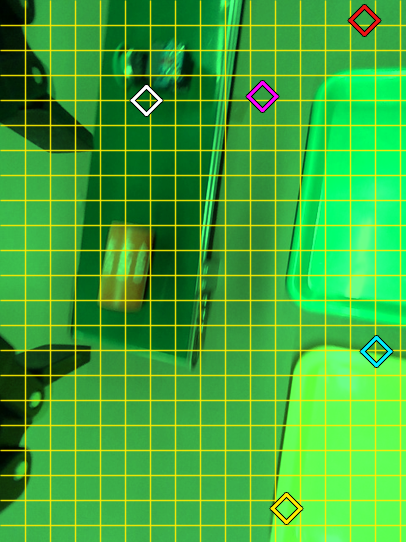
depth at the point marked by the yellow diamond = 0.358 m
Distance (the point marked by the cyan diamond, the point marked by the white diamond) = 0.369 m
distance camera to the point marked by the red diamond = 0.355 m
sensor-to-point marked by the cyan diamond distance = 0.349 m
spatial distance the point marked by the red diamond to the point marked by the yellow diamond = 0.541 m
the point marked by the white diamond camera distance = 0.358 m
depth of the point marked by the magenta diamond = 0.389 m
